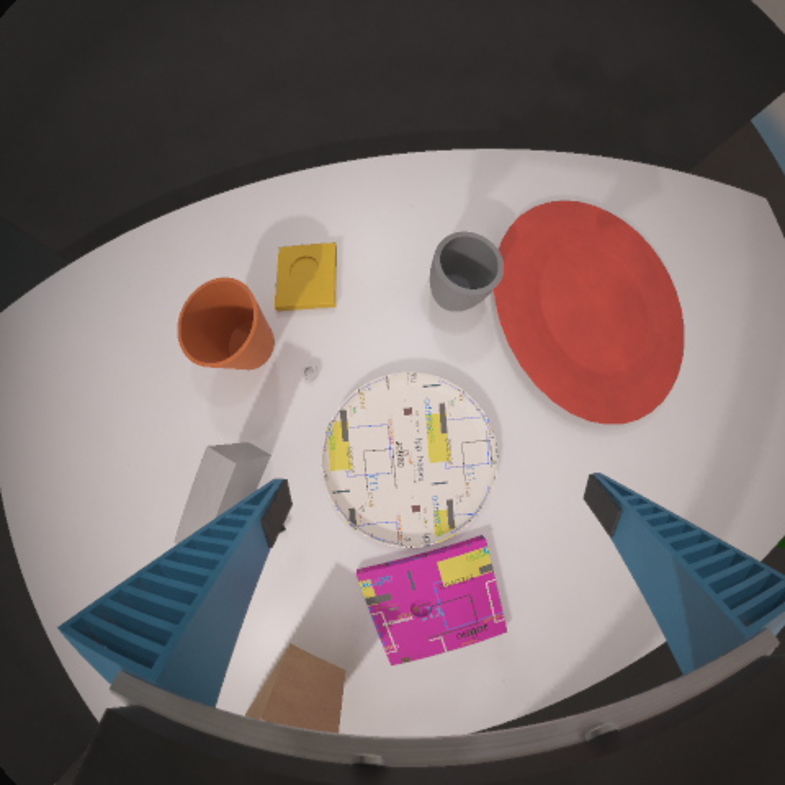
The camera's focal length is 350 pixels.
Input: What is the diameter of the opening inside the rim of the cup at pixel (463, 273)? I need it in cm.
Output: 4.6
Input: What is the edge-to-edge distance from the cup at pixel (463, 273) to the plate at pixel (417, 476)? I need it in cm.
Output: 6.0
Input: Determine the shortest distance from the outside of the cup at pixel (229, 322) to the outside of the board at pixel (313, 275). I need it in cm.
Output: 1.4
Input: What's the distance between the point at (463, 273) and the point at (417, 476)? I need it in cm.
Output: 18.8
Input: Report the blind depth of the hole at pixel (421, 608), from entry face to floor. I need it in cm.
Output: 0.7
